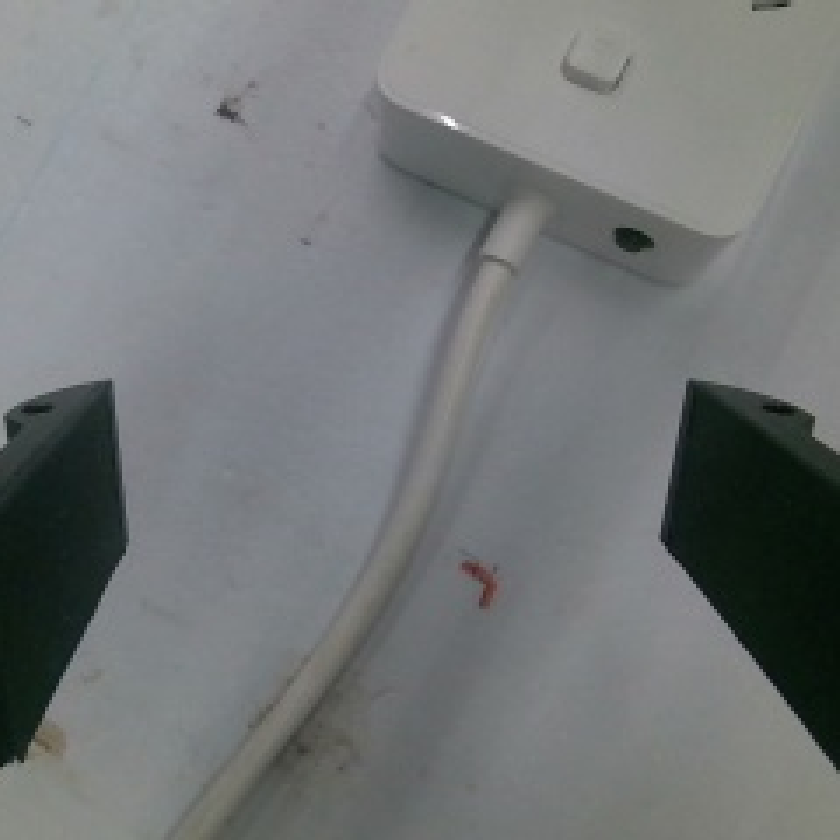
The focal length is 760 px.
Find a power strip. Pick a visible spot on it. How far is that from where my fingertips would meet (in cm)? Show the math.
Where the fingertips would meet: pixel (394, 470), depth ~ 11.4 cm
Power strip: pixel (624, 106), depth ~ 15.9 cm
Forward = object depth - fingertip depth = 15.9 - 11.4 = 4.5 cm
Right of the fingertips ~ 5.3 cm
Down from the fingertips ~ -7.3 cm
Distance = sqrt(forward**2 + right**2 + down**2) = sqrt(4.5**2 + 5.3**2 + (-7.3)**2) = 10.1 cm
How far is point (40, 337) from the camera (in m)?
0.198
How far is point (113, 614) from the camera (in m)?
0.184
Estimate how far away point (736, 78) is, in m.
0.158
